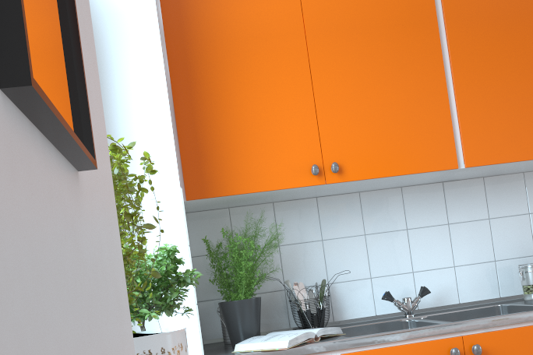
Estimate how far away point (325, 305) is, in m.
2.796
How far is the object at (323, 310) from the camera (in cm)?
278.6
